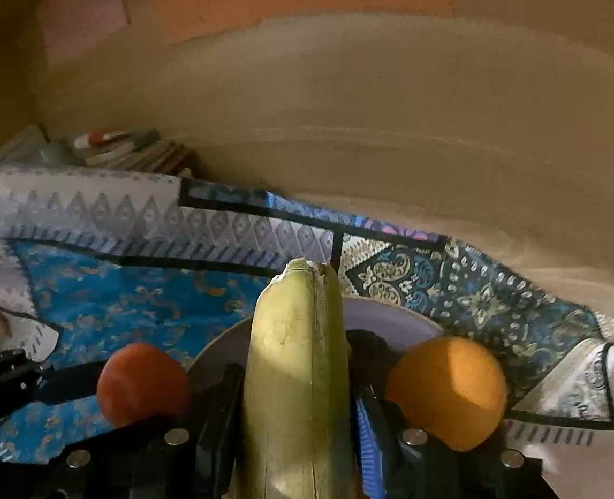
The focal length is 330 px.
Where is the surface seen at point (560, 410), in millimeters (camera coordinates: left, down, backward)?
(-173, 99, -153)

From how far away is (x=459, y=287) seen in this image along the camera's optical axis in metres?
0.22

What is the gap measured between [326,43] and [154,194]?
14.8 centimetres

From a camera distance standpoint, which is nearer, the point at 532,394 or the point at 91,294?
the point at 532,394

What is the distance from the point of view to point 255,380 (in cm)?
9.2

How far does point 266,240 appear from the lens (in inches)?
10.04

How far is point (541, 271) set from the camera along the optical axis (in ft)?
0.67

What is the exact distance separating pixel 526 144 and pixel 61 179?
0.962ft

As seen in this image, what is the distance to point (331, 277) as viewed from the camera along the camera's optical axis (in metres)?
0.12

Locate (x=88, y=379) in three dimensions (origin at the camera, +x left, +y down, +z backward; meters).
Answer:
(0.113, 0.064, -0.133)

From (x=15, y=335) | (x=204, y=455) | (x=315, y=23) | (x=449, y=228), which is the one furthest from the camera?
(x=15, y=335)

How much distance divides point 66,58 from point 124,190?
215 mm

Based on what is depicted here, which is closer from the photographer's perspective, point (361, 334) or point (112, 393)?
point (112, 393)

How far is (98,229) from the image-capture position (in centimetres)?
19.2

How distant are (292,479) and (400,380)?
0.09 m

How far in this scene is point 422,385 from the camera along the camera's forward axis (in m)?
0.14

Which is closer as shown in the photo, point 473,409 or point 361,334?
point 473,409

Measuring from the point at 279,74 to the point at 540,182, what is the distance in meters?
0.18

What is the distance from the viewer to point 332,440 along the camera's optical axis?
3.04 inches

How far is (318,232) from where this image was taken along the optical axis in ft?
0.80

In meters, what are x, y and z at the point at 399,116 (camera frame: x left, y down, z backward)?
(-0.058, -0.084, -0.190)

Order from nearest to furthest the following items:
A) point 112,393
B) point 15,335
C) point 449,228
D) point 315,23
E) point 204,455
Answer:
point 204,455, point 112,393, point 315,23, point 449,228, point 15,335

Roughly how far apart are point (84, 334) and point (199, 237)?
142mm
